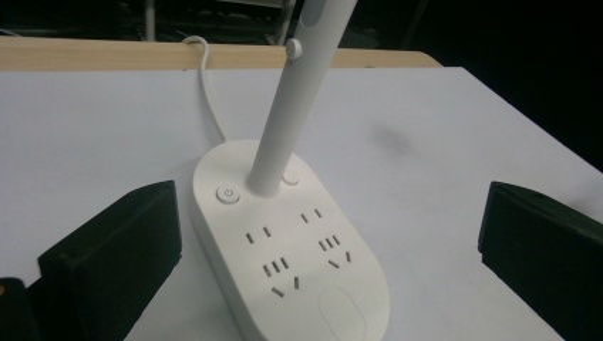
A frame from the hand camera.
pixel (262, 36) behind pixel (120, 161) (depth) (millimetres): 1913
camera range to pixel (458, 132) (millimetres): 458
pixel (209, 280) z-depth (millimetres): 203
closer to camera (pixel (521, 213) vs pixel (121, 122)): pixel (521, 213)
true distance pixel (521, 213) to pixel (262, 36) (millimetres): 2310
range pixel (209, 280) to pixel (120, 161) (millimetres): 120
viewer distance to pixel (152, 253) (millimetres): 74
